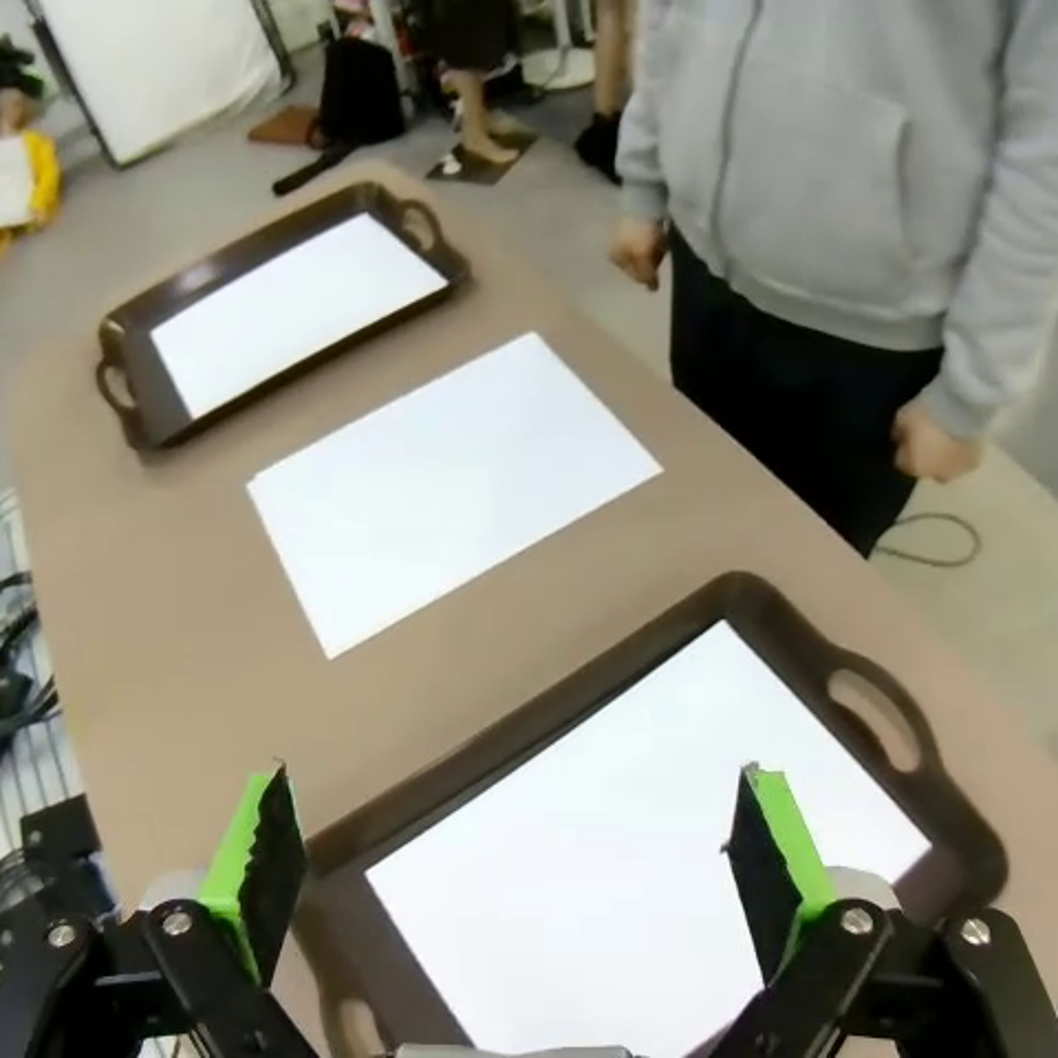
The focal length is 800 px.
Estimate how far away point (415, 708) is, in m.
0.552
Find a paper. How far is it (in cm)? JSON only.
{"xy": [472, 468], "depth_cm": 66.5}
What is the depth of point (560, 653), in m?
0.559
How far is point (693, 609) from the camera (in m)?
0.536
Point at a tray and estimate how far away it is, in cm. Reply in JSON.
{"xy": [139, 391], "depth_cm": 79.5}
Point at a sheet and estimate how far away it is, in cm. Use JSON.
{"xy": [349, 276], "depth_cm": 84.0}
